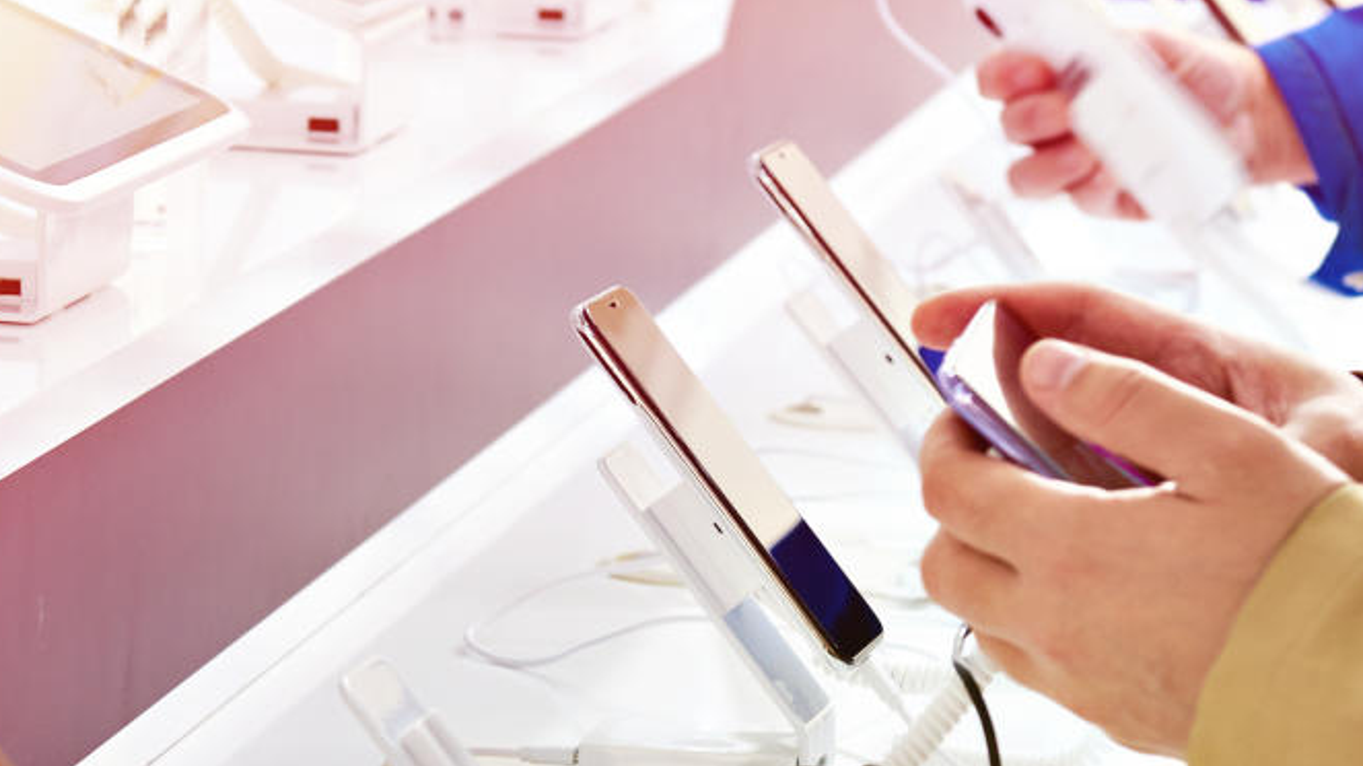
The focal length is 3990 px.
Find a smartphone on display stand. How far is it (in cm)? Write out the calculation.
Pixel: (729, 470)
Endpoints: (589, 297), (869, 651)
Size in pixels = sqrt((869 - 589)^2 + (651 - 297)^2) = 451 px
Actual size ≈ 16.5 cm
Distance from the camera = focal length * actual size / size in pixels = 3990 * 16.5 / 451 = 146.0 cm
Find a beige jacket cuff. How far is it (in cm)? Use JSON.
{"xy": [1273, 680], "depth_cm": 120.0}
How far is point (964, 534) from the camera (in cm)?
131.0
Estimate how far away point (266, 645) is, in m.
1.725
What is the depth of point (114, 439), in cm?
150.5
